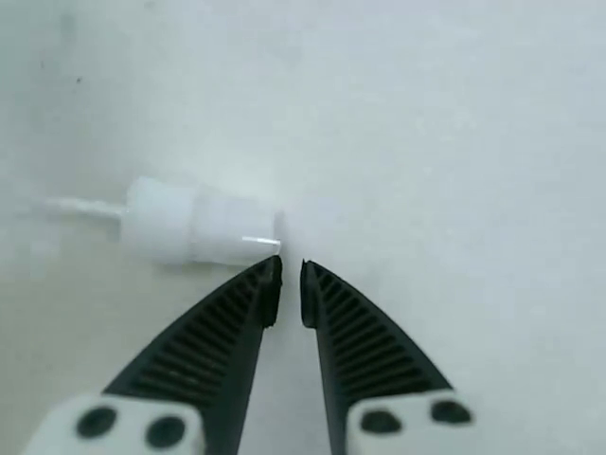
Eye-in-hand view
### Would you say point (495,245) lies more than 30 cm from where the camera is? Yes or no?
No.

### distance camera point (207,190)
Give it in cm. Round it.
14 cm.

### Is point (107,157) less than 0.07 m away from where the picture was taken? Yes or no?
No.

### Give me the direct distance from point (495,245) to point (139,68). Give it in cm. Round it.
13 cm.

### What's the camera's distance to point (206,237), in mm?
146 mm.

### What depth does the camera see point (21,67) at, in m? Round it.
0.13 m.

